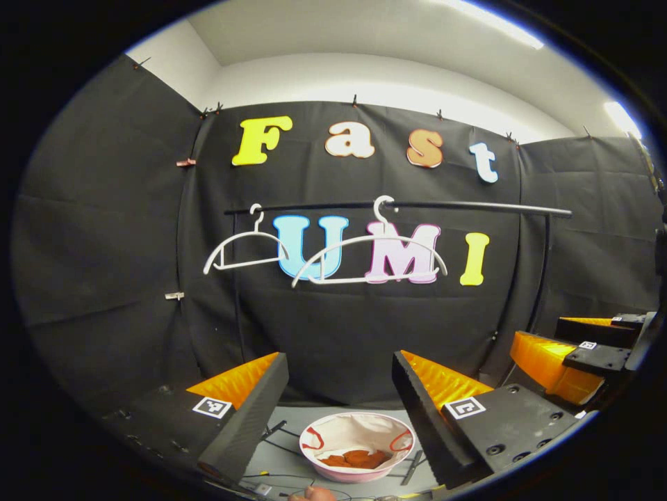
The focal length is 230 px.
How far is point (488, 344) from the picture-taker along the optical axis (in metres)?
1.011

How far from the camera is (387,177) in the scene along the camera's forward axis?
3.128 feet

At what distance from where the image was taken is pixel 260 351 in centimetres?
99.9

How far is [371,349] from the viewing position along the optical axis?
0.992 meters

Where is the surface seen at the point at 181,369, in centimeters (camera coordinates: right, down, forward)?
(-80.0, 68.7, 78.8)

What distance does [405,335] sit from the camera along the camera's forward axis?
3.231 ft

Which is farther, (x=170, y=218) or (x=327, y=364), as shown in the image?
(x=327, y=364)

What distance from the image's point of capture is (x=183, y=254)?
0.912 meters

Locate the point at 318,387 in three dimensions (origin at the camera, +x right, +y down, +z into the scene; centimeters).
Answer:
(-9.1, 85.8, 100.7)

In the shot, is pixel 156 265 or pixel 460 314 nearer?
pixel 156 265

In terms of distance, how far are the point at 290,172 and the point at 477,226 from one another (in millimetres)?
957

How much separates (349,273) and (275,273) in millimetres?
334

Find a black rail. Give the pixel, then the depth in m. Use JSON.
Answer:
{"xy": [398, 204], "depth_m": 0.433}

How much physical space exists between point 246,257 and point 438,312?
3.195ft

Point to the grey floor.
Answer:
[276, 458]

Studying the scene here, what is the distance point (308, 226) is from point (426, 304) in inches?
27.31

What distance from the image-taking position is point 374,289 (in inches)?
38.05

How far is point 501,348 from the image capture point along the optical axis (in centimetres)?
92.4
